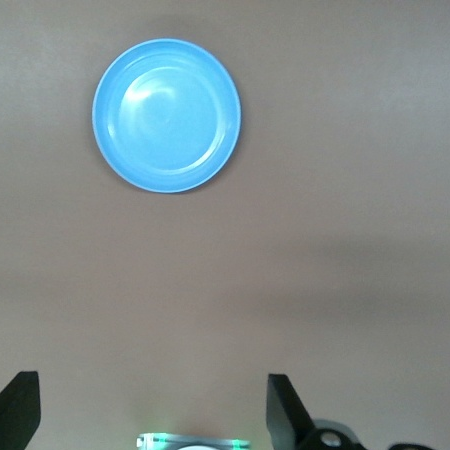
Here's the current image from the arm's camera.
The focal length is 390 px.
the blue plate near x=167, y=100 separation from fingertips: 445 mm
